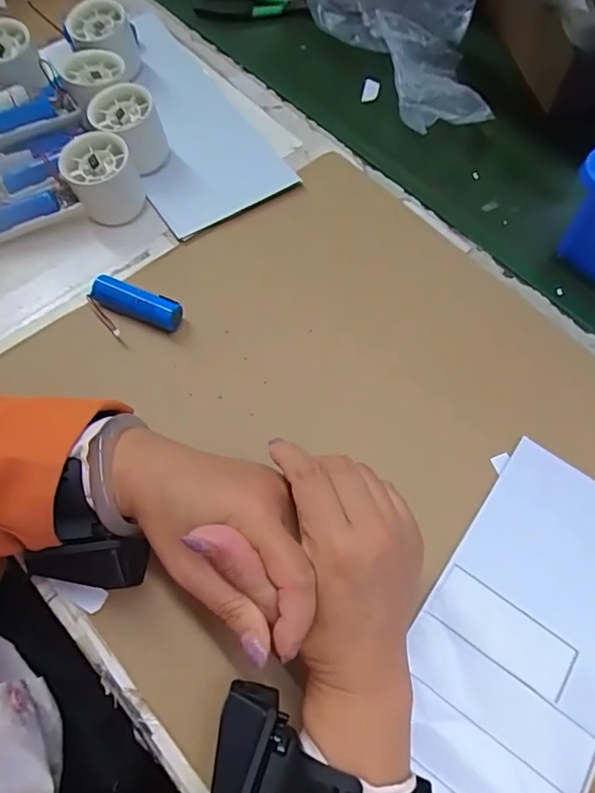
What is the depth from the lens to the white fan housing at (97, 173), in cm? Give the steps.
Edges: (83, 133), (122, 225)
Real span parallel to the image plane ≈ 8.5 cm
Apparent span = √((122 − 83)² + (225 − 133)²) = 100 px
Focal length ≈ 520 px
Distance = focal length × real span / apparent span = 520 × 8.5 / 100 = 44.2 cm
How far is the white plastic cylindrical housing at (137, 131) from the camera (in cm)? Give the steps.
Edges: (98, 92), (167, 160)
Real span parallel to the image plane ≈ 8.7 cm
Apparent span = √((167 − 98)² + (160 − 92)²) = 97 px
Distance = focal length × real span / apparent span = 520 × 8.7 / 97 = 46.6 cm
